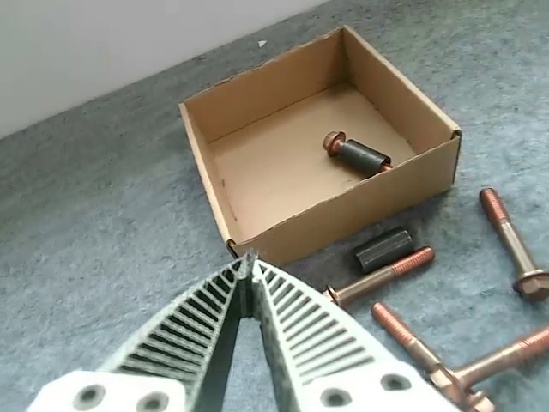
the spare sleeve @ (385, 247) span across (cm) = 1.7
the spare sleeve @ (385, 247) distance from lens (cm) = 23.4
